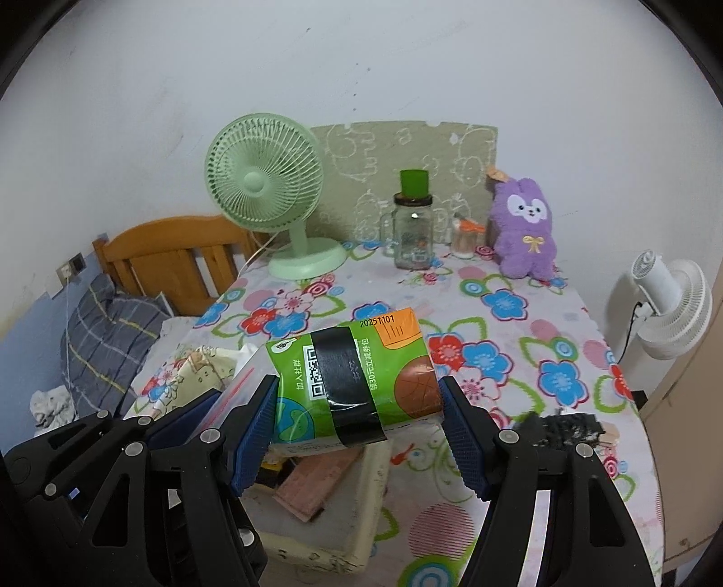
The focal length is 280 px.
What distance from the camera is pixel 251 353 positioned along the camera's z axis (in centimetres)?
22.0

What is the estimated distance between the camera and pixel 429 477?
0.734 feet

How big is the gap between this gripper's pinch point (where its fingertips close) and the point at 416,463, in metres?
0.17

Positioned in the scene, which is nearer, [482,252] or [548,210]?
[548,210]

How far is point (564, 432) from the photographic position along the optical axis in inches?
7.80

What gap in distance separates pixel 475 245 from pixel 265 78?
2.025 feet

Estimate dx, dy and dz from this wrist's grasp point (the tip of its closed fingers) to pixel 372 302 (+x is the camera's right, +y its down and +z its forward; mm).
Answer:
(20, -47, 328)

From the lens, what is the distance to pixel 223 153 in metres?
0.36

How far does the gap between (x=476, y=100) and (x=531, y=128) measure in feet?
0.44

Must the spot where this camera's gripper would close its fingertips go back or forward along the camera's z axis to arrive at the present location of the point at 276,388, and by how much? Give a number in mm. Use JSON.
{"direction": "back", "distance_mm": 19}

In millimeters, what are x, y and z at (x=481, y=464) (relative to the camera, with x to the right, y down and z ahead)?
(36, 45, 66)

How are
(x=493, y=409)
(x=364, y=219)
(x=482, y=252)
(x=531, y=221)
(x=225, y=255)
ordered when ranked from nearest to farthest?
(x=493, y=409)
(x=531, y=221)
(x=482, y=252)
(x=364, y=219)
(x=225, y=255)

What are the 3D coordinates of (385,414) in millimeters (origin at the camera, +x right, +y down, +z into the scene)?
(10, 41, 103)

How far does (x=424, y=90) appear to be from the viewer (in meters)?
0.43

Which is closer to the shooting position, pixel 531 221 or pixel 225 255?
pixel 531 221

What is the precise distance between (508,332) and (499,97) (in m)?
0.48

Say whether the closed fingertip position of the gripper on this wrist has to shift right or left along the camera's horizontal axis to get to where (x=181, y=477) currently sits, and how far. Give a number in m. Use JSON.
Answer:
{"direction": "left", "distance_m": 0.049}

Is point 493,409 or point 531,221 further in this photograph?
point 531,221

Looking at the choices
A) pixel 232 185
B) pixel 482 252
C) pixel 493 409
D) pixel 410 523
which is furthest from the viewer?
pixel 482 252

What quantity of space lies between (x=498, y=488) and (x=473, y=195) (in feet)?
2.03

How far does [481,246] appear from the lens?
0.60 metres

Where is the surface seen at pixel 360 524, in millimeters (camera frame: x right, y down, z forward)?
(1, 119, 121)

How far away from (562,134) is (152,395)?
0.92m

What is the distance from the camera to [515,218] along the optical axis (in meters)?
0.46

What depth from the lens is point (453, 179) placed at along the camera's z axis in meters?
0.54

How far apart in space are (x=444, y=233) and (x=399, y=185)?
155 millimetres

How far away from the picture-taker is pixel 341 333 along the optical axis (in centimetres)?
12.3
